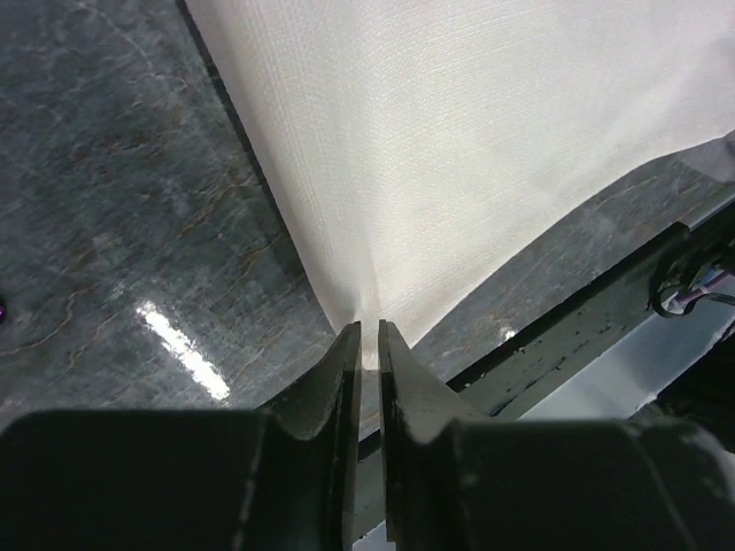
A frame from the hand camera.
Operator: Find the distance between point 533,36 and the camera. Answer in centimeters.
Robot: Around 13 cm.
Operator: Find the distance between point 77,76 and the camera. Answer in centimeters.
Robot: Around 8 cm.
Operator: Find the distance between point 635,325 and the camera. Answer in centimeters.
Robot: Around 40 cm.
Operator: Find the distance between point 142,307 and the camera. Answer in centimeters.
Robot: Around 12 cm.
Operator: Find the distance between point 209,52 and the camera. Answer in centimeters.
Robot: Around 9 cm.
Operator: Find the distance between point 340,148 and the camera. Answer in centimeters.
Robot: Around 12 cm.
